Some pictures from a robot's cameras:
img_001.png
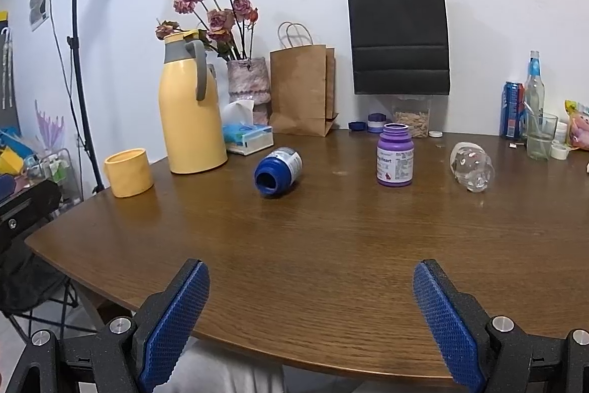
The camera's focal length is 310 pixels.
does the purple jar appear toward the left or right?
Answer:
right
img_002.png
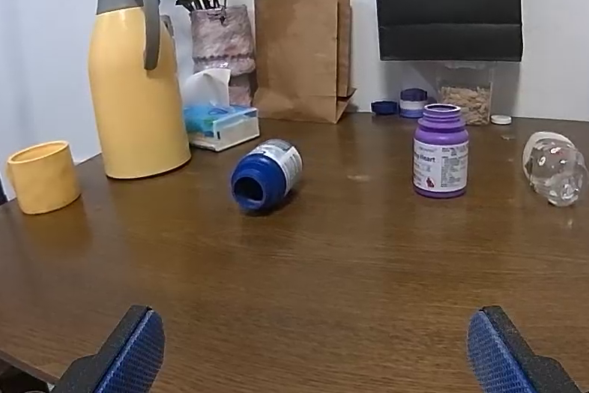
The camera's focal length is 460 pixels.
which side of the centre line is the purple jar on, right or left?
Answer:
right
